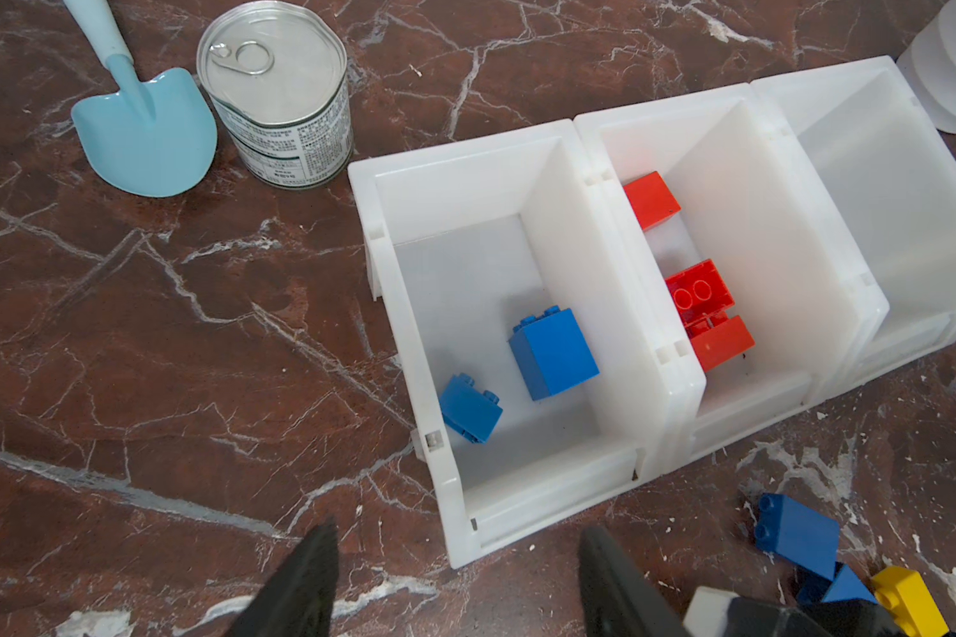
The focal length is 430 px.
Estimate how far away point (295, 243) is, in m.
0.269
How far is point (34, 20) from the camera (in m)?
0.283
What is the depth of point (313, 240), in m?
0.271
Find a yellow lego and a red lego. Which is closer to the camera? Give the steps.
Yellow lego: at (900, 589), depth ≈ 25.3 cm
Red lego: at (649, 196), depth ≈ 29.8 cm
Comparison: 25.3 < 29.8
Closer to the camera: yellow lego
